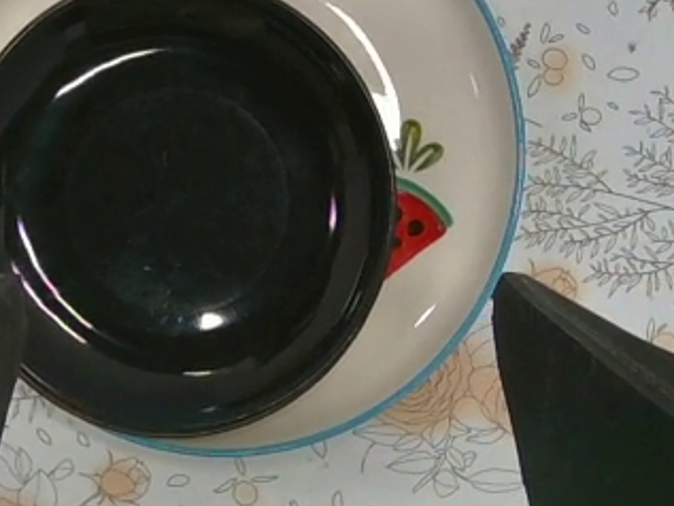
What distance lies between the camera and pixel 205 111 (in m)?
0.279

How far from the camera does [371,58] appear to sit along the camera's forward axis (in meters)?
0.289

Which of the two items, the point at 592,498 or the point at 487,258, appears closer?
the point at 592,498

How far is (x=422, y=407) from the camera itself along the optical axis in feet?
1.023

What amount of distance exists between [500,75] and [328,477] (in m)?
0.156

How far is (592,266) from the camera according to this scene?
1.008ft

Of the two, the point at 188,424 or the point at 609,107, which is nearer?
the point at 188,424

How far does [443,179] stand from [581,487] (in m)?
0.184

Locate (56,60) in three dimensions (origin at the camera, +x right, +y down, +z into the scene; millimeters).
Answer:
(-94, -64, 269)

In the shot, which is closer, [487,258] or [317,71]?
[317,71]

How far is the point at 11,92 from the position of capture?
26.9 cm

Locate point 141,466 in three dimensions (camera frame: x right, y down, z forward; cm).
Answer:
(-7.4, 8.0, 31.7)

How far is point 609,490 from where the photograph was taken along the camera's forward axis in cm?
10.4

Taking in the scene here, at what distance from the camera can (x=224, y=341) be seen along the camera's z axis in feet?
0.907

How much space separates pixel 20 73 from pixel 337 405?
15.3 cm

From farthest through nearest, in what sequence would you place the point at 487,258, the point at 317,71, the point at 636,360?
1. the point at 487,258
2. the point at 317,71
3. the point at 636,360

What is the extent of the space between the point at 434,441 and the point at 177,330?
0.103 meters

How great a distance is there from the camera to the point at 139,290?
0.936 ft

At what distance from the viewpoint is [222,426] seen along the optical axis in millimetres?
274

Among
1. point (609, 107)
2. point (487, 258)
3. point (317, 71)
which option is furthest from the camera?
point (609, 107)

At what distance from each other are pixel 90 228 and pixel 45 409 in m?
0.080

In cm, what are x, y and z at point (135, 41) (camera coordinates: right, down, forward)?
(-6.7, -7.0, 27.0)

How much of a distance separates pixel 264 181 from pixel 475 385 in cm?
10.8
